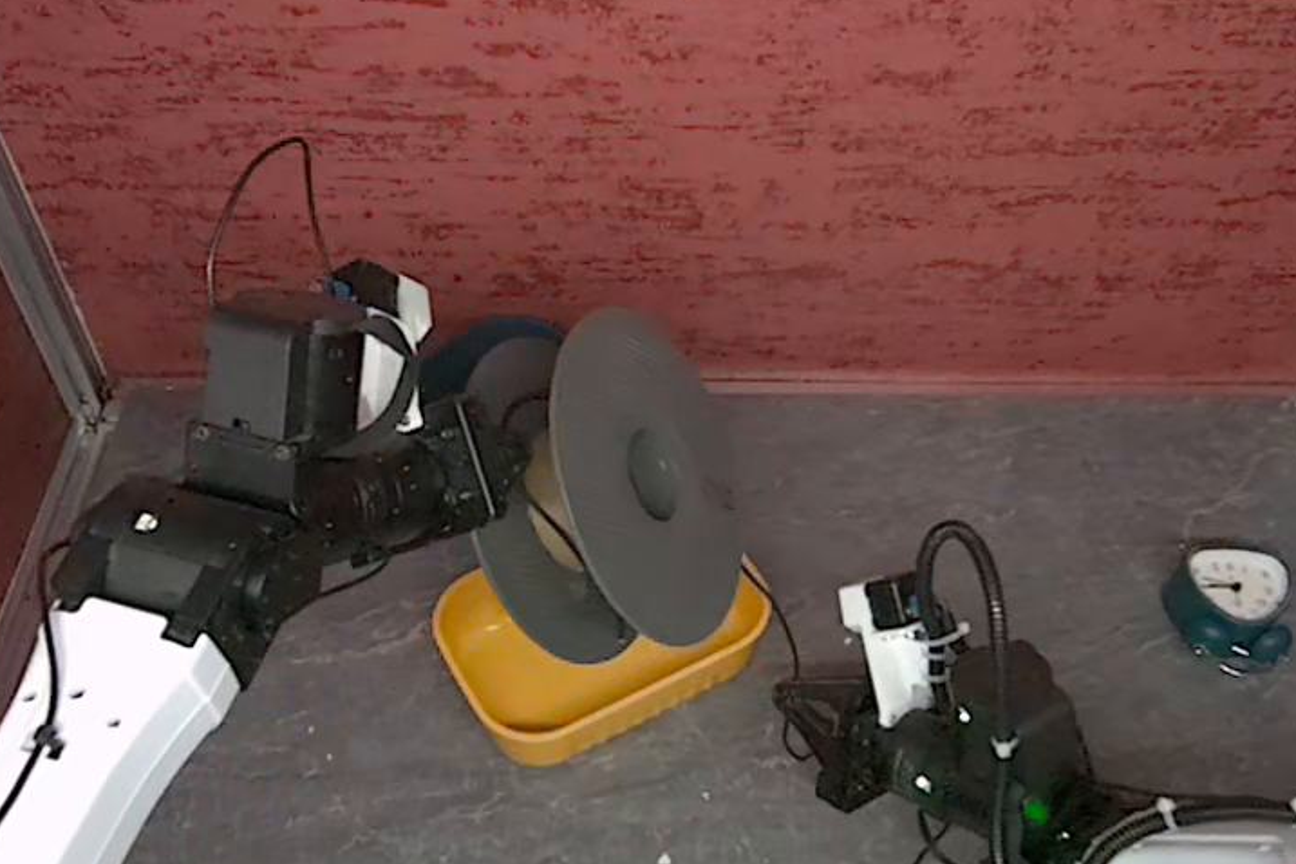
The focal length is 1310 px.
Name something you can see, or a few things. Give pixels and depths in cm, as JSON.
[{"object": "teal kitchen scale", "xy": [1228, 601], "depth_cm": 104.4}]
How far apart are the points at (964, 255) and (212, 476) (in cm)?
78.2
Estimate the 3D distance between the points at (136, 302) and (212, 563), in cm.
79.6
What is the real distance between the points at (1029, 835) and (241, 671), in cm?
45.4
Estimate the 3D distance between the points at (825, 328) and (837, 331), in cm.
1.3
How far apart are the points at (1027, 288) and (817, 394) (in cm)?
21.4
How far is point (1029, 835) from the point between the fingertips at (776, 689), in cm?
21.9
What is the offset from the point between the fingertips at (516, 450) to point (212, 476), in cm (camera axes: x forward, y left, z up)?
-19.7, 10.8, -2.0
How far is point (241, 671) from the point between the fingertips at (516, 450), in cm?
26.5
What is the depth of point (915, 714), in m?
0.83
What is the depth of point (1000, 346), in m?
1.24
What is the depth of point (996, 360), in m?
1.25
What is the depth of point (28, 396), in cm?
119.7
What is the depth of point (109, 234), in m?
1.14
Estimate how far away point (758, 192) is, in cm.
109.0
